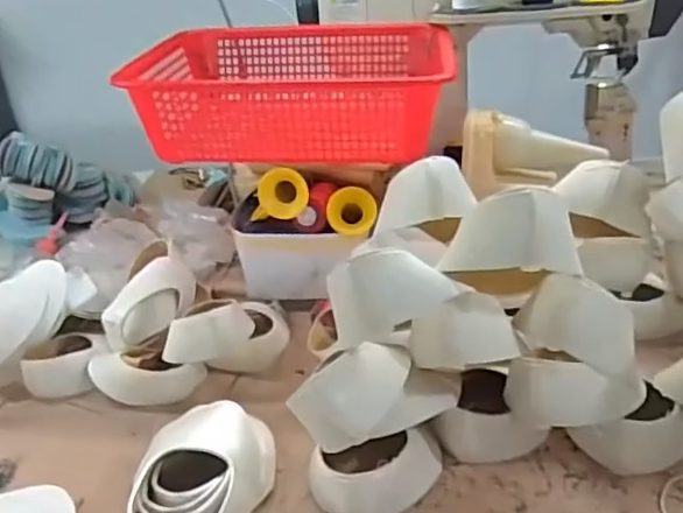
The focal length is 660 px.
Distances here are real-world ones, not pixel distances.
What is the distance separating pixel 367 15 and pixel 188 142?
37.6 cm

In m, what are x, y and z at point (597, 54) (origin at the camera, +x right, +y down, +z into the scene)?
(0.402, -0.318, 1.037)

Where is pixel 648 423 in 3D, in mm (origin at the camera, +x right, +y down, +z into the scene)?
(261, 142, 561)

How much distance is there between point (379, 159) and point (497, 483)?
1.321 feet

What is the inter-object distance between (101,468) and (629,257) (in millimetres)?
605

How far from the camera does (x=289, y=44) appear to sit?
1.031 metres

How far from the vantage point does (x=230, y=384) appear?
0.763 metres

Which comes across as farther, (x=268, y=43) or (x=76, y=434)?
(x=268, y=43)

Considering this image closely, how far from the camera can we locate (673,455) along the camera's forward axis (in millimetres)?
595

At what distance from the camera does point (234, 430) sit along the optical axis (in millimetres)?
596

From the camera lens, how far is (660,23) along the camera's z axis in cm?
99.5

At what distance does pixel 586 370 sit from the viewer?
0.550 meters

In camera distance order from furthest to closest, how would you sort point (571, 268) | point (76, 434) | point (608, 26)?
1. point (608, 26)
2. point (76, 434)
3. point (571, 268)

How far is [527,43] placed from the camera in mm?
2133

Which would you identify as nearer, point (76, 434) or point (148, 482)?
point (148, 482)

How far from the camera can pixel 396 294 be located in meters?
0.509

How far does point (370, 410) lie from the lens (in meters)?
0.512

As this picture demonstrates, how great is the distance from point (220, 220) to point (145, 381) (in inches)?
11.38

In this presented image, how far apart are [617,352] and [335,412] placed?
244 mm

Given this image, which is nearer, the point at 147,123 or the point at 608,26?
the point at 147,123

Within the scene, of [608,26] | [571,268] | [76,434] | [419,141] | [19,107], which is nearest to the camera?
[571,268]

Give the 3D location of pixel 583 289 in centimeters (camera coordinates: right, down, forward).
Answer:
(19.5, 2.7, 53.2)
